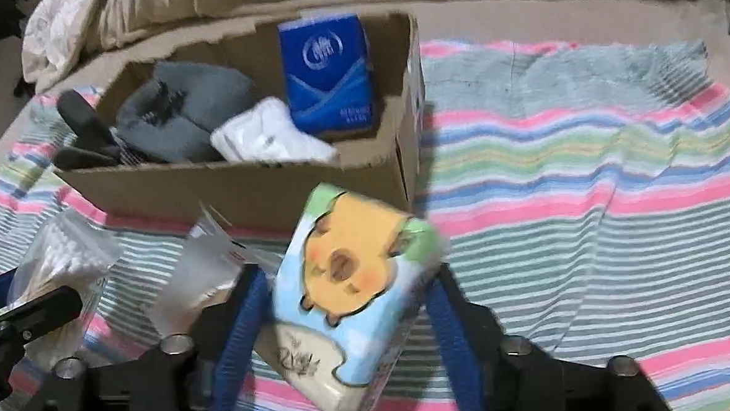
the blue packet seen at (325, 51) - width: 5.5 centimetres
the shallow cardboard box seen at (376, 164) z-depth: 15.3 centimetres
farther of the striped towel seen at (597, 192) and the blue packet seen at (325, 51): the blue packet
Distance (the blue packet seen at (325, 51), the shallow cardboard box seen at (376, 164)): 10.7 centimetres
